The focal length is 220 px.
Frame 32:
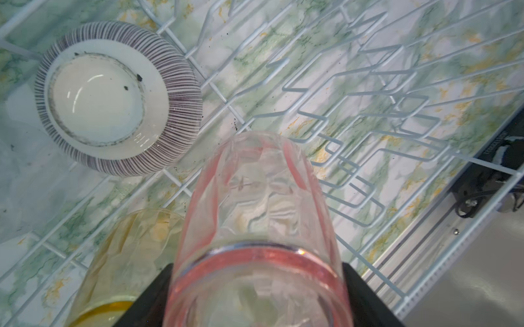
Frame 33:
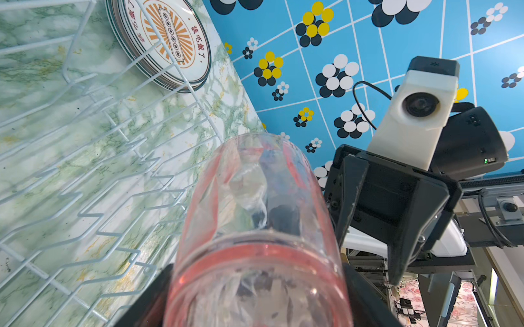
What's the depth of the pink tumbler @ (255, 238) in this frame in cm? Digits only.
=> 7
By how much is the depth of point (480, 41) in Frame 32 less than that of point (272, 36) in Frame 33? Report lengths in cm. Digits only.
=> 28
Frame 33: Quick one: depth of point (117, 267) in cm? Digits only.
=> 27
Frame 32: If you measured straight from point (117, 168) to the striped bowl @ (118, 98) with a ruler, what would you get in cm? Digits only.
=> 4
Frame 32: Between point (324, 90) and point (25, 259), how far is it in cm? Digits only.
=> 34
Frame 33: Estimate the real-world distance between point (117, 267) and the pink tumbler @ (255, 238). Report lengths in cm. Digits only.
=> 29
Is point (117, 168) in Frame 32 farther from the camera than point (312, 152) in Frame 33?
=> No.
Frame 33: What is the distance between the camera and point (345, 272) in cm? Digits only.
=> 9
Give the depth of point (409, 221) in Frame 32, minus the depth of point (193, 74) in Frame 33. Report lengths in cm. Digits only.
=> -6
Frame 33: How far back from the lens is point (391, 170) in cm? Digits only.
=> 19
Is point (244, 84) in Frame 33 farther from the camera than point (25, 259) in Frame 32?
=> Yes.
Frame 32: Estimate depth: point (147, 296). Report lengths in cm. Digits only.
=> 7
